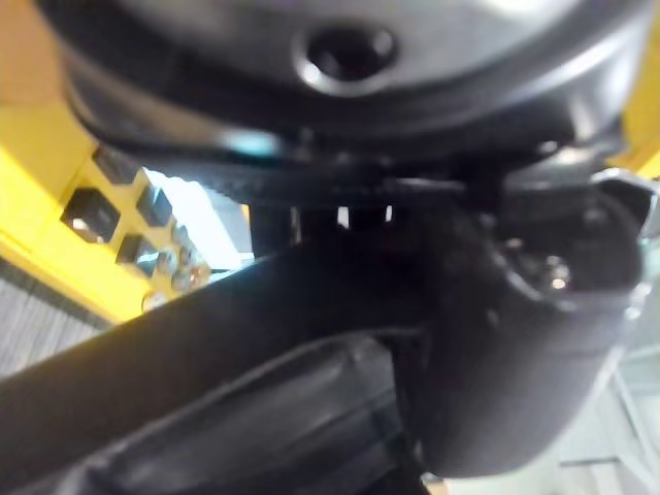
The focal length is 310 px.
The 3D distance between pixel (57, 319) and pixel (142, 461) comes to 131.0 centimeters.
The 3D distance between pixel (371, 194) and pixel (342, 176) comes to 0.5 centimeters.
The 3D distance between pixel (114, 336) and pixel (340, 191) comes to 5.1 centimeters.
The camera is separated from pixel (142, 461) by 5.6 centimeters.
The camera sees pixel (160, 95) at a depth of 3.8 centimeters.
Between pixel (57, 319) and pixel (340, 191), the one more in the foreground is pixel (340, 191).
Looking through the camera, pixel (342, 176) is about 4.4 centimeters away.
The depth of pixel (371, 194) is 4.7 centimeters.
